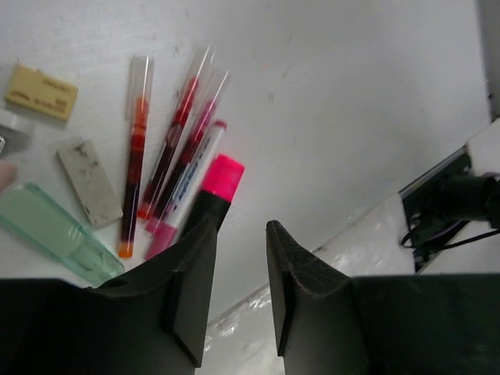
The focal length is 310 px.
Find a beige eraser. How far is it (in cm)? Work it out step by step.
Location: (33, 90)
Edge pixels: (36, 110), (47, 76)
Size in the image = √((47 - 36)² + (110 - 76)²) = 36 px
Physical size ≈ 2.1 cm
Depth = focal length × physical size / size in the image = 310 × 2.1 / 36 = 18.1 cm
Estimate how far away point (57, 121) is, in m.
0.191
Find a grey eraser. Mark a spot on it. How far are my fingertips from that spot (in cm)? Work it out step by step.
Where the fingertips would meet: at (240, 225), depth ≈ 14.9 cm
Grey eraser: at (79, 156), depth ≈ 19.0 cm
Ahead = object depth - fingertip depth = 19.0 - 14.9 = 4.1 cm
Right of the fingertips ≈ -10.2 cm
Down from the fingertips ≈ -3.8 cm
Total distance = √(ahead² + right² + down²) = √(4.1² + (-10.2)² + (-3.8)²) = 11.6 cm
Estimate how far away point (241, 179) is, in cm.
26.5
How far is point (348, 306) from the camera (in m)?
0.037
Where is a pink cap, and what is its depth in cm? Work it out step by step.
Location: (223, 179)
Edge pixels: (216, 194), (231, 158)
Size in the image = √((231 - 216)² + (194 - 158)²) = 39 px
Physical size ≈ 3.1 cm
Depth = focal length × physical size / size in the image = 310 × 3.1 / 39 = 24.6 cm
